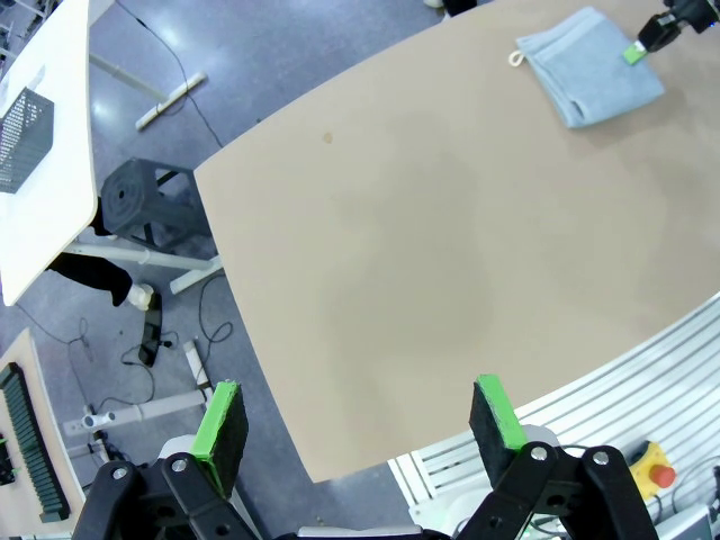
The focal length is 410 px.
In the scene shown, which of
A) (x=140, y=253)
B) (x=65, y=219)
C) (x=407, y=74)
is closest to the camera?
(x=407, y=74)

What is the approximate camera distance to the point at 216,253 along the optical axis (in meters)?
1.75

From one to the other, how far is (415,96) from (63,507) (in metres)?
1.32

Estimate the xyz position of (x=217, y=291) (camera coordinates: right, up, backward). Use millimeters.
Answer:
(-621, -63, -1729)

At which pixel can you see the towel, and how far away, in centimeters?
(591,72), 48.5 centimeters

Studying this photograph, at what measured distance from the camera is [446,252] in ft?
1.86

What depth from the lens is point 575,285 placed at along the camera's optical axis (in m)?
0.51

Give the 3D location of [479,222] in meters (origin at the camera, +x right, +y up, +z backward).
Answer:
(0.171, 0.078, -0.557)

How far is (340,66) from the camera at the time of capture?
163.3 centimetres

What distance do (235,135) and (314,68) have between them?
1.571ft

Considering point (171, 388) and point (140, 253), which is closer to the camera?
point (140, 253)

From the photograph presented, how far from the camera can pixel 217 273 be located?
1736 mm

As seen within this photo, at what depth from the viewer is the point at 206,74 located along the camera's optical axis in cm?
187.2

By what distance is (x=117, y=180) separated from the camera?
143.5cm

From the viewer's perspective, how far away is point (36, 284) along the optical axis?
7.286ft

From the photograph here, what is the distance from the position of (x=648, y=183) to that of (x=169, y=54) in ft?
8.10

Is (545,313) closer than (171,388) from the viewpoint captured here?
Yes

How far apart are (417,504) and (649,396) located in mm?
472
